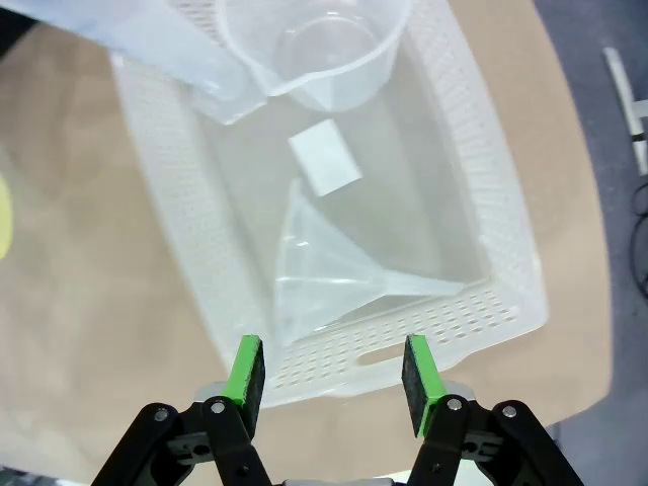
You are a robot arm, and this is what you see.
1. Please report the distance between the lens and the spot at (461, 253). Give it in inches. A rough figure will do. Number only.
11
2. Please report the distance between the lens and the spot at (286, 335). Give it in inches. A rough figure will do. Number only.
12
3. Please report the distance between the lens and the spot at (309, 144). Give it in inches. A rough figure will do. Number only.
11
4. Please report the distance between the lens and the small white square at (324, 156). Give it in inches. A rough figure will do. Number only.
11
5. Please report the distance between the lens and the spot at (608, 215). Give it in inches. A rough figure will do. Number only.
41
6. Please report the distance between the lens and the spot at (168, 374). Give it in inches. A rough figure will do. Number only.
13
7. Where along the depth axis is the spot at (122, 50), counting from the camera? Give it in inches. A rough figure will do. Number only.
5
8. How far apart, point to point, are the spot at (286, 335) and the small white square at (324, 156)? Give it in inches. A rough figure will do. Number only.
6
